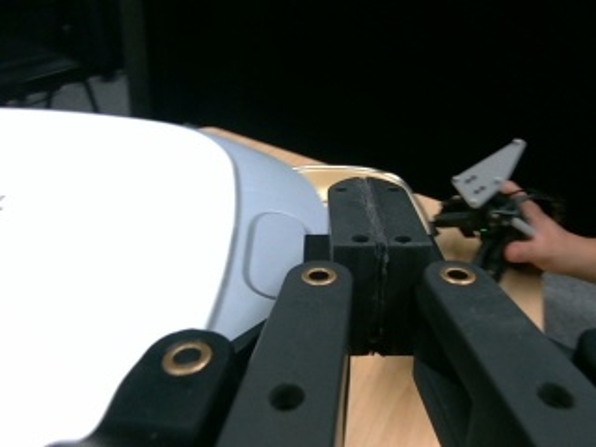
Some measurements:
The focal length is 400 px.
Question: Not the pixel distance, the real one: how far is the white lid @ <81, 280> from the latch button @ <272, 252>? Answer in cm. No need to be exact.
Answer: about 6 centimeters

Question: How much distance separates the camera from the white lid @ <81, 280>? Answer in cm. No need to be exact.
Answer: about 12 centimeters

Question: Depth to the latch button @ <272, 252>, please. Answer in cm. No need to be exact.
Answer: about 13 centimeters

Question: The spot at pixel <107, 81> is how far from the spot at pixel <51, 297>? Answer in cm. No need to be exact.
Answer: about 272 centimeters

